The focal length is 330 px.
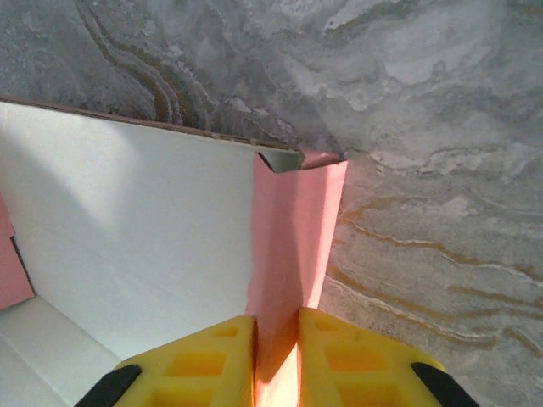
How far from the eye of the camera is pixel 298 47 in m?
0.091

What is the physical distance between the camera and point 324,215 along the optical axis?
0.087 metres

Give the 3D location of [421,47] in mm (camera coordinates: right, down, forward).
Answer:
(34, -36, 75)

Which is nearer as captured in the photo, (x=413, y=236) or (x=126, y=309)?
(x=413, y=236)

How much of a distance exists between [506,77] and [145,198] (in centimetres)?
11.2

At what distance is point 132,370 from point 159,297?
78mm

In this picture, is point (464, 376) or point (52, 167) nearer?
point (464, 376)

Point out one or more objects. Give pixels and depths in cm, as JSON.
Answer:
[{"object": "white floor", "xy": [127, 230], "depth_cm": 13.5}]

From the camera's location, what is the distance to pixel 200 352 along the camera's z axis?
0.071 meters

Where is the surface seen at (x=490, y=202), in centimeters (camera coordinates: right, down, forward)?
(4.9, 0.0, 7.4)

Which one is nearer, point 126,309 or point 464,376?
point 464,376

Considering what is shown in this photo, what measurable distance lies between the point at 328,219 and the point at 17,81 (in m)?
0.189

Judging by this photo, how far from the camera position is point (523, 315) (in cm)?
7.5

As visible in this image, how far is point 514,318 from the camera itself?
76 millimetres

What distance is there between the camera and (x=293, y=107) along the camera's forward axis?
0.095 meters

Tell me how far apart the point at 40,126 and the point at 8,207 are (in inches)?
3.13

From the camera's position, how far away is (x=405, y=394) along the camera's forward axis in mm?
55

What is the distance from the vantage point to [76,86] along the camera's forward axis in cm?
14.9
